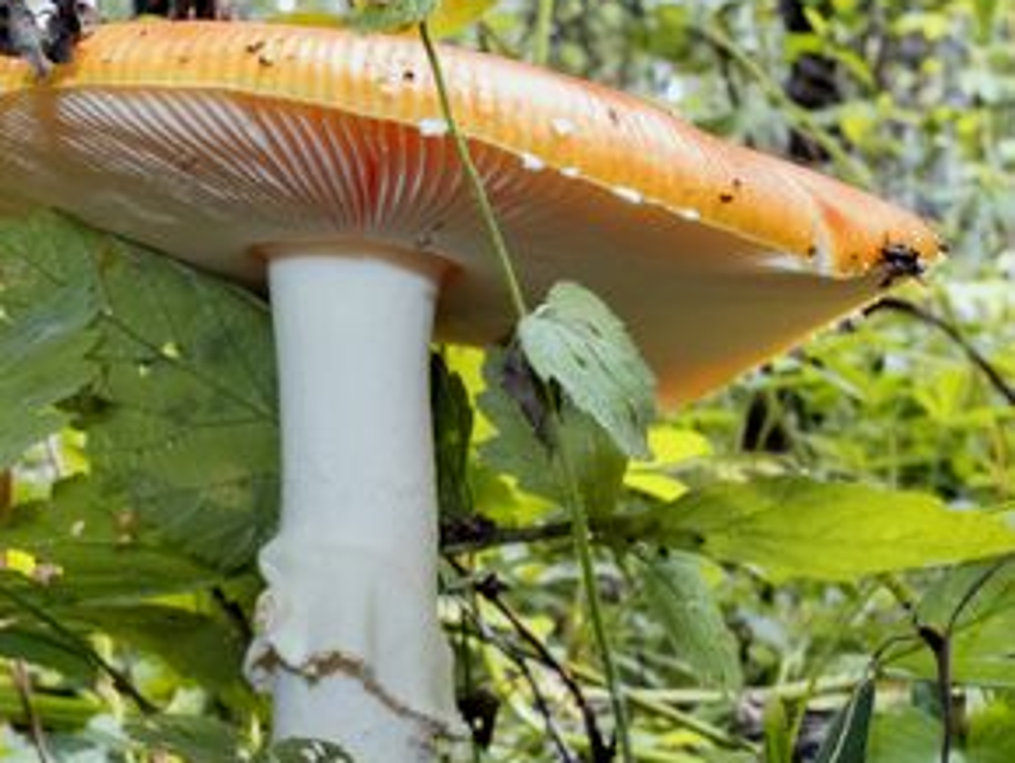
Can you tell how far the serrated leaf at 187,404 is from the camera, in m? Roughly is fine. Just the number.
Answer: 0.37
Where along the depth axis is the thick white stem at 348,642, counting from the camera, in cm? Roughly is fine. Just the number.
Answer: 36
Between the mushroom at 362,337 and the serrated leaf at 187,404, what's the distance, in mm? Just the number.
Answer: 27
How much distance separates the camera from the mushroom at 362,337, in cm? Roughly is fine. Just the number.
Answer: 37
